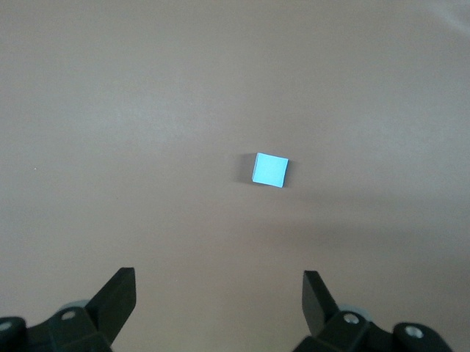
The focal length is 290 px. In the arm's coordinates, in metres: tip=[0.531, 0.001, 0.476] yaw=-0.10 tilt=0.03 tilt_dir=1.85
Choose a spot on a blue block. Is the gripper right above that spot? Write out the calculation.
Blue block: pixel (269, 169)
Spot straight below the gripper: (235, 194)
Offset right in the picture ≈ 0.071 m
Offset up in the picture ≈ 0.055 m
Picture right, in the arm's axes = (cos(yaw), sin(yaw)) = (cos(-0.10), sin(-0.10)) = (0.995, -0.100)
Picture up, in the arm's axes = (-sin(yaw), cos(yaw)) = (0.100, 0.995)
Move = offset right * picture right + offset up * picture up = 0.071 * (0.995, -0.100) + 0.055 * (0.100, 0.995) = (0.076, 0.048) m
Target = tip + move = (0.531, 0.001) + (0.076, 0.048) = (0.607, 0.049) m
Length of the move = sqrt(0.076^2 + 0.048^2) = 0.090 m
Lined up (within 0.02 m)? 0.090 >= 0.02, so no
